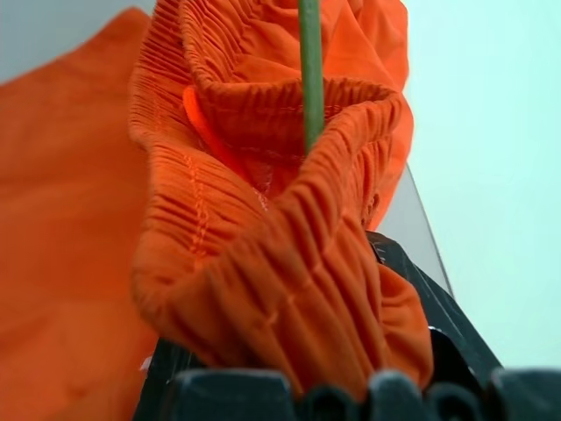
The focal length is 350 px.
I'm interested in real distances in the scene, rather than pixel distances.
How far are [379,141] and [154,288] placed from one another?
0.196 feet

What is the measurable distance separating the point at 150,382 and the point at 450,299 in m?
0.06

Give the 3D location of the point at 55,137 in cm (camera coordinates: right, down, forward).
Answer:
(-13.9, -4.6, 21.8)

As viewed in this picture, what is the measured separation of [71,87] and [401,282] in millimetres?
255

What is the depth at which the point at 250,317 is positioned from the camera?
0.07 metres

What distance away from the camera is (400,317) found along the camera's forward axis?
0.06 meters

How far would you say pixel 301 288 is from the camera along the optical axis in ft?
0.23

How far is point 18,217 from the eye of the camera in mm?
198

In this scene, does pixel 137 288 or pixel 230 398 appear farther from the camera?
pixel 137 288

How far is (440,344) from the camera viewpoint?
0.202ft

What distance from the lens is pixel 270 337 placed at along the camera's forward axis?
0.07 meters

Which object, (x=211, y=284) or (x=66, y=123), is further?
(x=66, y=123)

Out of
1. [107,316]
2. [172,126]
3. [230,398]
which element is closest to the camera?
[230,398]

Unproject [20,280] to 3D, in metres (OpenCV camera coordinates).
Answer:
(-0.140, 0.039, 0.188)

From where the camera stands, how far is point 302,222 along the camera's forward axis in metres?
0.07

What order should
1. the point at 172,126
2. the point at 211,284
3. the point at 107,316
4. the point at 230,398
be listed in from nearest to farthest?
the point at 230,398
the point at 211,284
the point at 172,126
the point at 107,316

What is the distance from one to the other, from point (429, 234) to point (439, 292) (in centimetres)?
25.0

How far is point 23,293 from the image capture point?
7.29 inches

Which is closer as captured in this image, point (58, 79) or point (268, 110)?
point (268, 110)

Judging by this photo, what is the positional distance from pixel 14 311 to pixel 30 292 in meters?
0.01

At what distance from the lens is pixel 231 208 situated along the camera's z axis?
74mm

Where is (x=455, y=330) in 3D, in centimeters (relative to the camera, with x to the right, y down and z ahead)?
(3.2, 2.1, 6.1)
